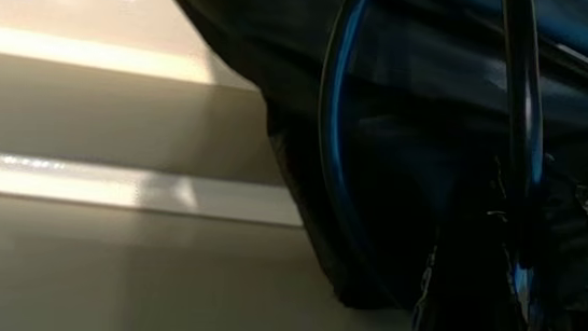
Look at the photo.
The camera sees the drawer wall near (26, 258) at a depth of 7.3 inches.
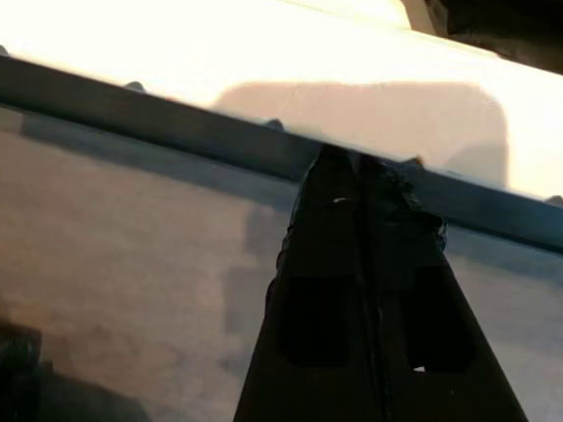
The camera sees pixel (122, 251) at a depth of 21.0 inches.
